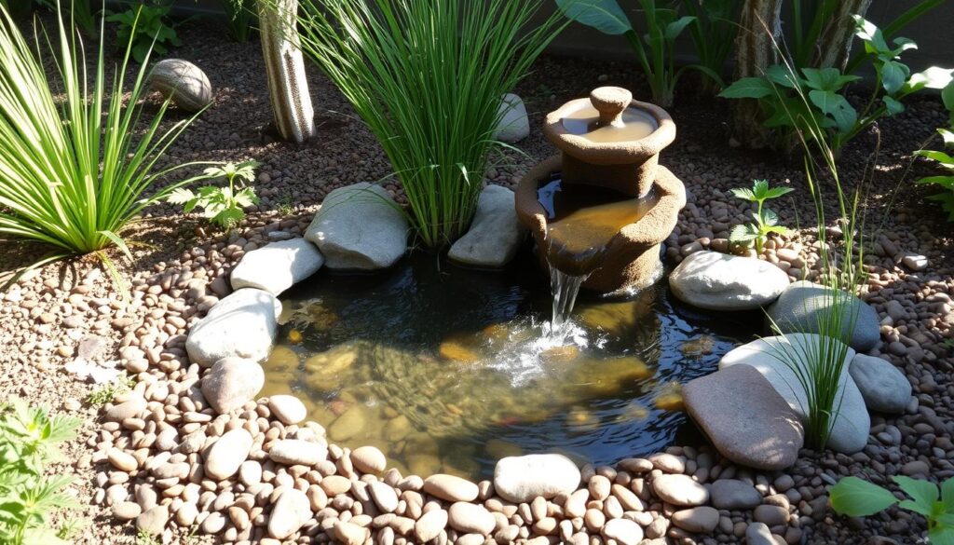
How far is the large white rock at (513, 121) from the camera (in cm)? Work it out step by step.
Edge pixels: (511, 93), (511, 144)
True size: about 25.5 cm
Size in the image = 144 - 93 = 51 px
Focal length: about 800 px
Distance = focal length * true size / size in the image = 800 * 25.5 / 51 = 400.0 cm
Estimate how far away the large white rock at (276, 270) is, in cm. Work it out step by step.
Edge pixels: (234, 290), (311, 243)
True size: about 36.0 cm
Size in the image = sqrt((311 - 234)^2 + (290 - 243)^2) = 90 px
Distance = focal length * true size / size in the image = 800 * 36.0 / 90 = 320.0 cm
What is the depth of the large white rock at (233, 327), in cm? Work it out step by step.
Edge pixels: (190, 330), (277, 330)
True size: about 31.1 cm
Size in the image = 277 - 190 = 87 px
Distance = focal length * true size / size in the image = 800 * 31.1 / 87 = 286.0 cm
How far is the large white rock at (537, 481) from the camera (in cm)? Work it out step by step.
Edge pixels: (493, 482), (580, 472)
True size: about 25.4 cm
Size in the image = sqrt((580 - 493)^2 + (482 - 472)^2) = 88 px
Distance = focal length * true size / size in the image = 800 * 25.4 / 88 = 230.9 cm
